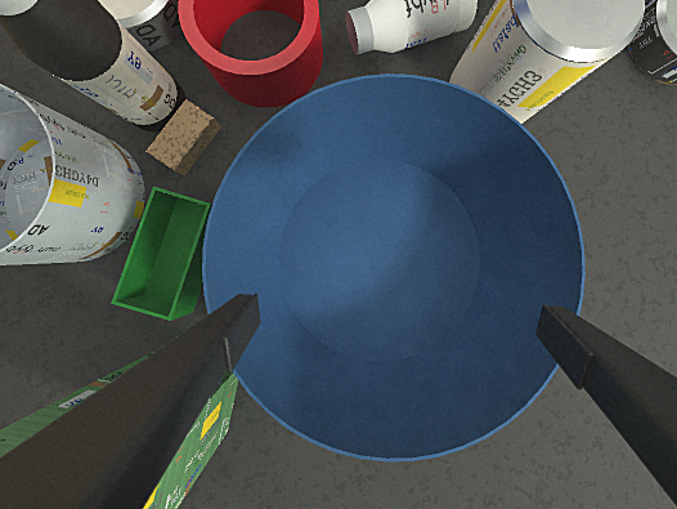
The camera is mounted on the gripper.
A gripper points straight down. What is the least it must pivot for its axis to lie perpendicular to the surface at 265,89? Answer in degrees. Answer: 90
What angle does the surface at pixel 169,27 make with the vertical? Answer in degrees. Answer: 0
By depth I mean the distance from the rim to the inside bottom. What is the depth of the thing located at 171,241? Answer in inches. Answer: 1.2
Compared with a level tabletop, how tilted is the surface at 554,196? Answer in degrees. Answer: 87
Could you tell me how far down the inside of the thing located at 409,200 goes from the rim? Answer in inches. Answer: 3.3
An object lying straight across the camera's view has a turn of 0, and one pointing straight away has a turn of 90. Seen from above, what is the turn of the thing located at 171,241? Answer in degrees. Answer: 73
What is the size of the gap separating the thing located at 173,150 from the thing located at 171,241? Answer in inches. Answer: 0.6
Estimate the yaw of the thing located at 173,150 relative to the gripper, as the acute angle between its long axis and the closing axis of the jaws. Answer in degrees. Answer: 58
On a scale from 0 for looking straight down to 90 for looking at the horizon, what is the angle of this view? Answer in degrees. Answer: 1
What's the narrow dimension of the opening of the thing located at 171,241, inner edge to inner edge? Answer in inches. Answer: 1.5
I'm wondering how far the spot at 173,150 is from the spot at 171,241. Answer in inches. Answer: 2.8
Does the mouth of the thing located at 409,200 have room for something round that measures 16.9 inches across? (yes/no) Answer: No
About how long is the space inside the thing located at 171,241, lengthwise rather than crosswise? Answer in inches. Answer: 3.2
